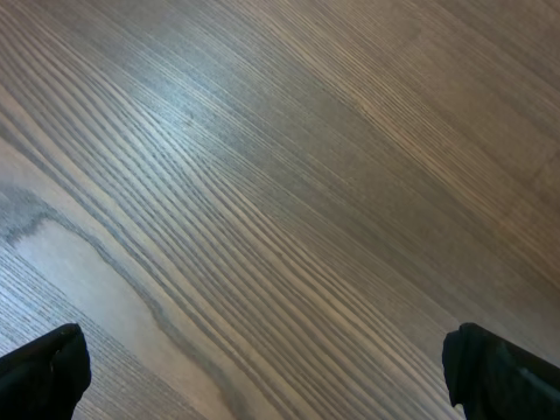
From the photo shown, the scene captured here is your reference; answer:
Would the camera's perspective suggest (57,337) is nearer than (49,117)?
Yes

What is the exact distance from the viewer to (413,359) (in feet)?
1.01

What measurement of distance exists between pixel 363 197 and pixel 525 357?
25.2 centimetres

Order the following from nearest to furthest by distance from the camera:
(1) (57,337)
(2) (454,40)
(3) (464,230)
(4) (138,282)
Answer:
1. (1) (57,337)
2. (4) (138,282)
3. (3) (464,230)
4. (2) (454,40)

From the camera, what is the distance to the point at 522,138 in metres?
0.34

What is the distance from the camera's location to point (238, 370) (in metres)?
0.29

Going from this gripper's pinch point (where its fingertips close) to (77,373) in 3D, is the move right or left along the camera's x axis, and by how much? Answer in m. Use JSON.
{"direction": "left", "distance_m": 0.047}

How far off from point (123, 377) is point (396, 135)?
0.975ft

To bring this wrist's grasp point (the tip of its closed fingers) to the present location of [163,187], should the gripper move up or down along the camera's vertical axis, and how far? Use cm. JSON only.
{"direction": "up", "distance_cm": 5.2}

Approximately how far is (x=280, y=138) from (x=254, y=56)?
0.08 m

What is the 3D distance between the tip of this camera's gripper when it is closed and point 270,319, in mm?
214

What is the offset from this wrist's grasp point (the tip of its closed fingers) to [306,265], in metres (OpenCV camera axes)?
(0.024, 0.011, 0.215)

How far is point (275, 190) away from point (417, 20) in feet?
0.69

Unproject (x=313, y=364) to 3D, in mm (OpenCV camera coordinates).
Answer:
(26, 123, 301)

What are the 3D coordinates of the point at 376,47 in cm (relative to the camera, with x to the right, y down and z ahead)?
(8.6, -14.7, 34.2)

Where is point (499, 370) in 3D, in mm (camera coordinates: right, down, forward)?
(45, 33, 77)

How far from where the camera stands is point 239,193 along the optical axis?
312 millimetres

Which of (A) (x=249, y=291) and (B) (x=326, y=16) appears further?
(B) (x=326, y=16)

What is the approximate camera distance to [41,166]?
0.30 meters

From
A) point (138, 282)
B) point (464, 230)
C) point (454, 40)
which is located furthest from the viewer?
point (454, 40)

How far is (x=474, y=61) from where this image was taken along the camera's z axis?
0.35m

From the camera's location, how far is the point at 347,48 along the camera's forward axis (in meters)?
0.34

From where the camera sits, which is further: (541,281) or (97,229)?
(541,281)

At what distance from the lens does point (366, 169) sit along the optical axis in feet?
1.07

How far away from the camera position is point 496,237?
12.93 inches

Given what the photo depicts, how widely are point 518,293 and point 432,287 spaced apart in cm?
7.7

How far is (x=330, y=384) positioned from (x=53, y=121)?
30.9cm
